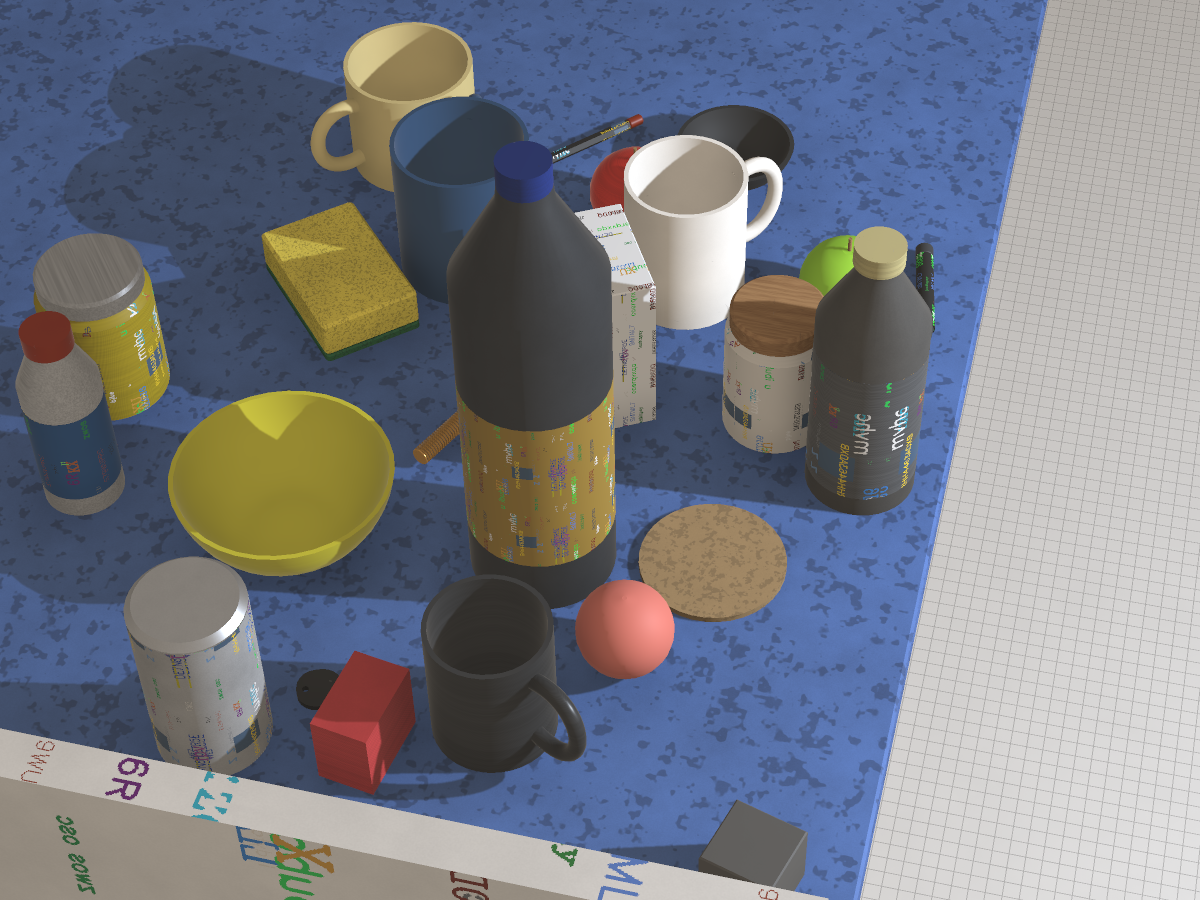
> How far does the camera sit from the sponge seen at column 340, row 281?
1.59 m
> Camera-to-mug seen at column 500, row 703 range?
1.32 m
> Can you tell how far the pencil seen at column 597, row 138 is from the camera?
1.72 m
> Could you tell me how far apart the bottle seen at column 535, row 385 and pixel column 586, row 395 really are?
0.04 m
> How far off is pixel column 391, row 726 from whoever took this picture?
1.36 m
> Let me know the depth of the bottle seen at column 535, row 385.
1.31 m
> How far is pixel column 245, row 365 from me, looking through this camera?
1.59 m
